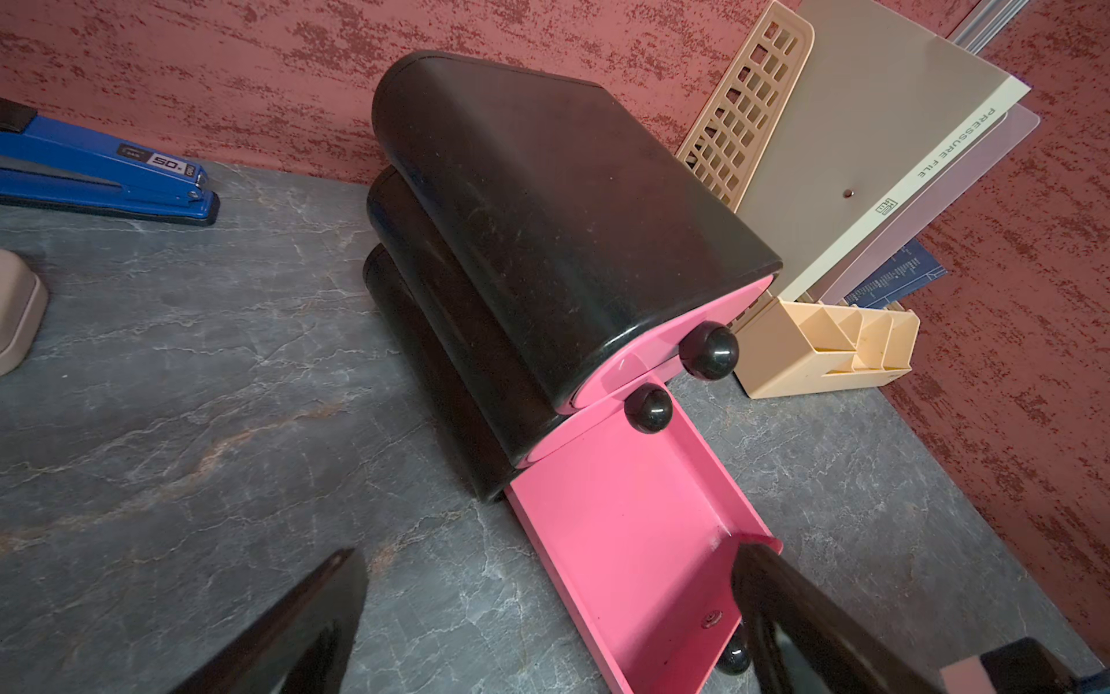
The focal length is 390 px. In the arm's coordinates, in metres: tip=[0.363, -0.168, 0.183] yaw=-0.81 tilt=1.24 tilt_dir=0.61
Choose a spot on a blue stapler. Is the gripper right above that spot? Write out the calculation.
Blue stapler: at (129, 181)
Spot straight below the gripper: (429, 652)
Gap right in the image ≈ -0.267 m
Gap up in the image ≈ 0.243 m
Image right, in the arm's axes = (cos(yaw), sin(yaw)) = (cos(-0.81), sin(-0.81)) = (0.689, -0.724)
Image up, in the arm's axes = (-sin(yaw), cos(yaw)) = (0.724, 0.689)
Move = gap right * image right + gap up * image up = -0.267 * (0.689, -0.724) + 0.243 * (0.724, 0.689) = (-0.008, 0.361) m
Target = tip + move = (0.363, -0.168) + (-0.008, 0.361) = (0.355, 0.193) m
Distance to move = sqrt((-0.008)^2 + 0.361^2) = 0.361 m
Lined up (within 0.02 m)? 0.361 >= 0.02, so no
